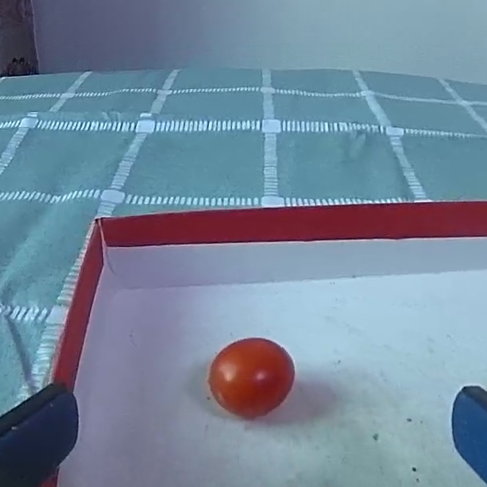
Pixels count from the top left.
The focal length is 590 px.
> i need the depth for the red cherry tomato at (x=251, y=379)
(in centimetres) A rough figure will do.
approx. 18 centimetres
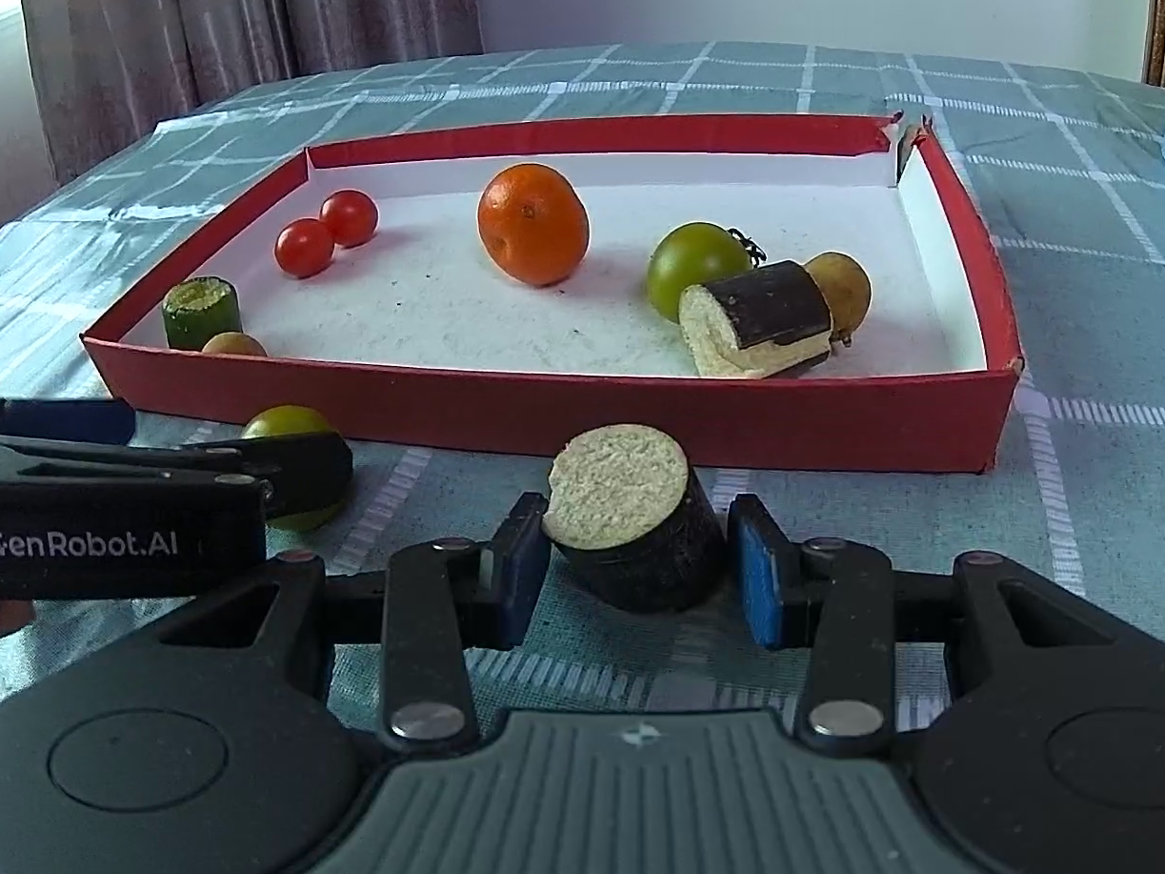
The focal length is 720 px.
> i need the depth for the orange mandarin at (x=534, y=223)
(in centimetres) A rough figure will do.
approx. 25 centimetres
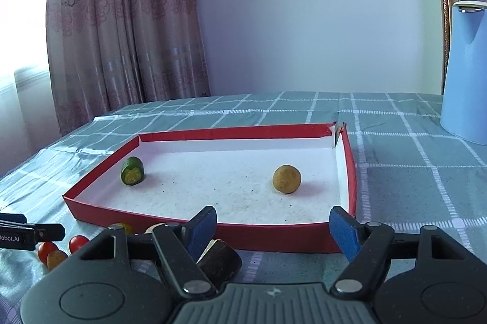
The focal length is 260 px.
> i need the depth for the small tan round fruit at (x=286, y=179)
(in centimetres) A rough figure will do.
approx. 26 centimetres
